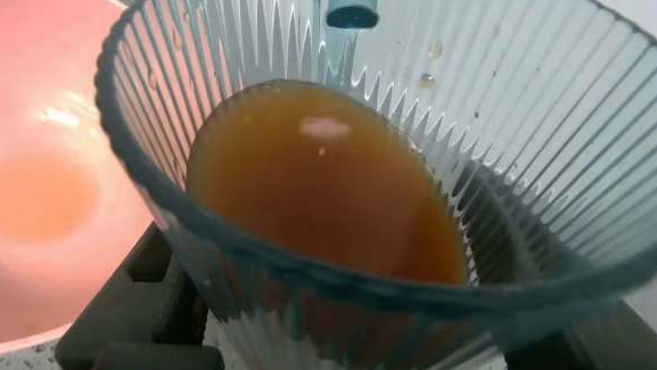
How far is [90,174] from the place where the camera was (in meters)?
0.19

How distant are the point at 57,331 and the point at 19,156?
113 millimetres

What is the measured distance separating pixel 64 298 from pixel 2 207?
0.201ft

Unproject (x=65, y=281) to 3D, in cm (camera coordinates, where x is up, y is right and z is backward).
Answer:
(-4.3, -11.6, -15.7)

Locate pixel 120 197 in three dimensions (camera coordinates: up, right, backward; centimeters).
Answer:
(-0.6, -10.7, -18.5)

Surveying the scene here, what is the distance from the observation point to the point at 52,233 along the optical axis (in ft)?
0.56

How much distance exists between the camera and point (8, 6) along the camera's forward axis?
150 mm

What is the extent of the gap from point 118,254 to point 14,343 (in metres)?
0.07

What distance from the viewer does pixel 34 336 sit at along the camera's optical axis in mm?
104

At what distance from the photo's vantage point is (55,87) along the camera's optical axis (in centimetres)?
17.7

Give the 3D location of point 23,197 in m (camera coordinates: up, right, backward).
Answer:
(-0.006, -0.147, -0.170)

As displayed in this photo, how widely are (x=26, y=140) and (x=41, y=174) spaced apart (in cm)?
1.8

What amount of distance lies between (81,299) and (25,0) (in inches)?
5.06

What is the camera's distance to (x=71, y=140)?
184 millimetres

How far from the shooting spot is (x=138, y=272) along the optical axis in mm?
74

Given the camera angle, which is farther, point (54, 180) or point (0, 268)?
point (54, 180)

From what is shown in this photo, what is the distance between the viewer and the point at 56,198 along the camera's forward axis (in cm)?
17.7

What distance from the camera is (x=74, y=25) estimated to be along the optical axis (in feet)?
0.54

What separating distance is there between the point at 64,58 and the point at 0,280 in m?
0.10
